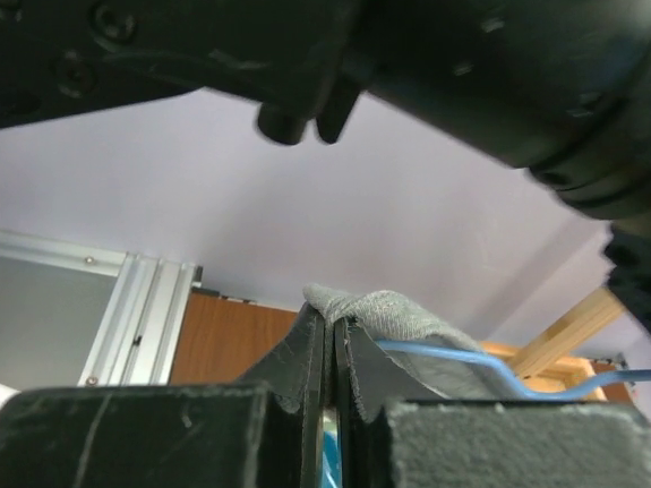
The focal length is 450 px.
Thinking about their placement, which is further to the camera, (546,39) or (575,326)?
(575,326)

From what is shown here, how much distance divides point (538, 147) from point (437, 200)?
444mm

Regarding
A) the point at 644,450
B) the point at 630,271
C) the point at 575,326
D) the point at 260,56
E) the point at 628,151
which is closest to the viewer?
the point at 644,450

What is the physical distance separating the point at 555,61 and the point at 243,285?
0.586m

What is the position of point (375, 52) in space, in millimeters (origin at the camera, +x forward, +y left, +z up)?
(85, -9, 36)

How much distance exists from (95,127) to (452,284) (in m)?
0.486

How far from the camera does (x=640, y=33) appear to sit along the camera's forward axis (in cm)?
7.2

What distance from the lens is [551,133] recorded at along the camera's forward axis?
86mm

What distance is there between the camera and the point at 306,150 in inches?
18.60

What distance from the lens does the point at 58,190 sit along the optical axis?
509 millimetres

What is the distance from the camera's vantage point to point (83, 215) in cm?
53.7

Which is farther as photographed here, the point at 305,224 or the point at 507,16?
the point at 305,224

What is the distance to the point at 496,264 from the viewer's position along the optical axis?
60.7cm

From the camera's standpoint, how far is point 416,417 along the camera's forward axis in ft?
0.106

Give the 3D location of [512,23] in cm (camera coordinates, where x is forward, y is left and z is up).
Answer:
(7.4, -3.1, 3.7)

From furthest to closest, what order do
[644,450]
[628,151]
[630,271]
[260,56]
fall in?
[630,271] → [628,151] → [260,56] → [644,450]

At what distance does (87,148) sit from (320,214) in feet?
0.855

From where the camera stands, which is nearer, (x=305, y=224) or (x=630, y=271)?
(x=630, y=271)

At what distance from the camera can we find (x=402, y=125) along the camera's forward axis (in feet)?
1.475

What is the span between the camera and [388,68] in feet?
0.285

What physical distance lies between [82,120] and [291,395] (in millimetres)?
463

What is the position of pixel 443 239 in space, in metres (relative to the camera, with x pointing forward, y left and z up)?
(0.570, -0.151, 0.006)
